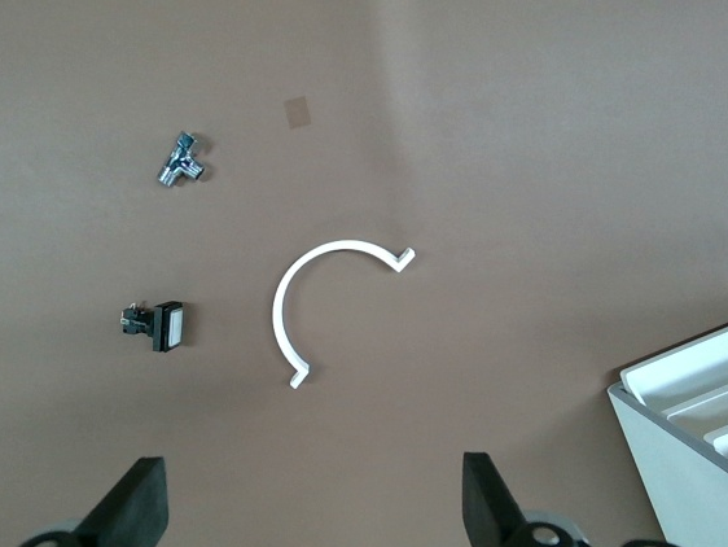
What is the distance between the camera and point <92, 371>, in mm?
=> About 557 mm.
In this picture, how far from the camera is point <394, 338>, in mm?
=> About 568 mm.
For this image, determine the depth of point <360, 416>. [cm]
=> It's about 57.8 cm away.
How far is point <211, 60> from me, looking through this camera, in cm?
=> Point <211, 60> sits about 51.9 cm away.
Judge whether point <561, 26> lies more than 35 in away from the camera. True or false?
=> False
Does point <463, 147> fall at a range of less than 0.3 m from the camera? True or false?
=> False
